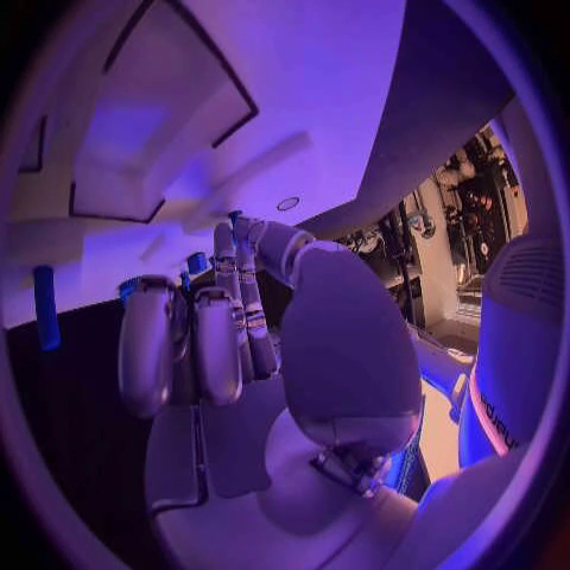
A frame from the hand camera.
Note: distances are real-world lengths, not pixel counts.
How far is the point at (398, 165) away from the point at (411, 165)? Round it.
3 centimetres
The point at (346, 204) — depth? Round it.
23 centimetres
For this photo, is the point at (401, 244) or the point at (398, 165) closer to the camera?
the point at (398, 165)
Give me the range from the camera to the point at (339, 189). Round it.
16 centimetres
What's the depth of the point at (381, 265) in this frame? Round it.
140 centimetres
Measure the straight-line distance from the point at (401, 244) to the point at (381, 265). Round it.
106 centimetres
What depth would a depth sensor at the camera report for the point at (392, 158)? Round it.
12 centimetres
